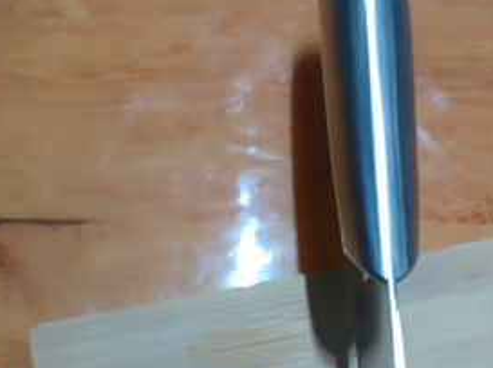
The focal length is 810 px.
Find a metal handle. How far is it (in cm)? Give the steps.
Pixel: (367, 40)
Edges: (327, 118), (413, 114)
Span in the image = sqrt((413 - 327)**2 + (118 - 114)**2) = 86 px
Actual span ~ 2.0 cm
Depth = focal length * actual span / span in the image = 810 * 2.0 / 86 = 18.8 cm
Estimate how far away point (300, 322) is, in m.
0.293
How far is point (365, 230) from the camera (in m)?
0.184
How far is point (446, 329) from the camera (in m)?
0.292
